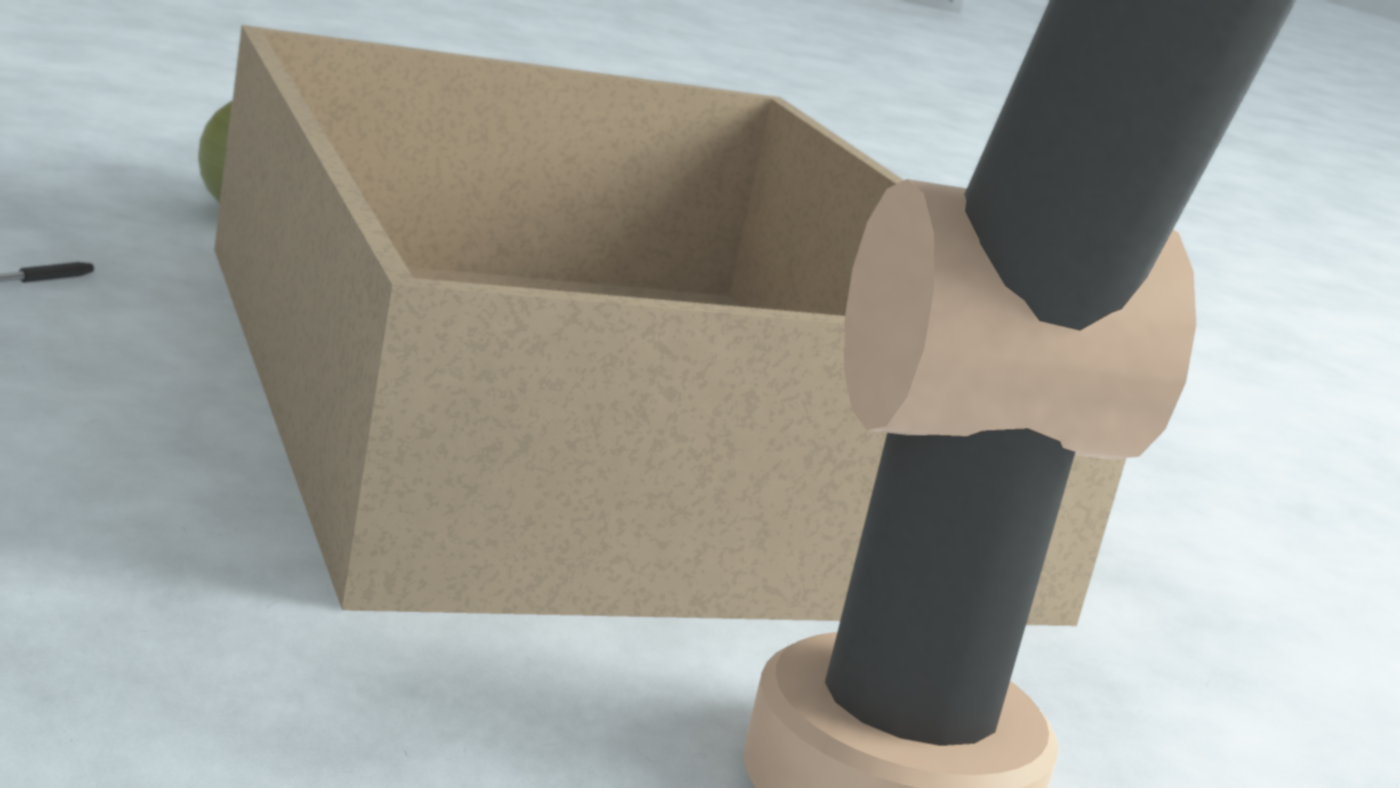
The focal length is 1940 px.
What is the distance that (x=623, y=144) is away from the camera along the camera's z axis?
106.3 centimetres

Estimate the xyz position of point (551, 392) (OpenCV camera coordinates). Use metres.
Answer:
(-0.051, -0.001, 0.667)

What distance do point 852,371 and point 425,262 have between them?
0.505 m

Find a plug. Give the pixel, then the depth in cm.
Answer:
[49, 272], 92.0 cm

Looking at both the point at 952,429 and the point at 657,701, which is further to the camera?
the point at 657,701

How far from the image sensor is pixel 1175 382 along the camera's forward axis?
552 millimetres

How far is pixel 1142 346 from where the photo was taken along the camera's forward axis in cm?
54.8

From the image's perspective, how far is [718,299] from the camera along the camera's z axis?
43.64 inches

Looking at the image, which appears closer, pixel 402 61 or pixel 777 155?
pixel 402 61

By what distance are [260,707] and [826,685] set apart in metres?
0.177

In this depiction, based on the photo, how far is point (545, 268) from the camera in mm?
1075

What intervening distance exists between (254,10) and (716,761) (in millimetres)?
1182

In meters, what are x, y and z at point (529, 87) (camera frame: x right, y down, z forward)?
(-0.091, -0.163, 1.032)

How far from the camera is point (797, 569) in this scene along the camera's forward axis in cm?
72.9

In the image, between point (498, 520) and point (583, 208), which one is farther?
point (583, 208)

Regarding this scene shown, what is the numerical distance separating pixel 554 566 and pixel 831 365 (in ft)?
0.404

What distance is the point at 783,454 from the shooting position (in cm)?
70.8

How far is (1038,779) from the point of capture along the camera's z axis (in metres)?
0.593
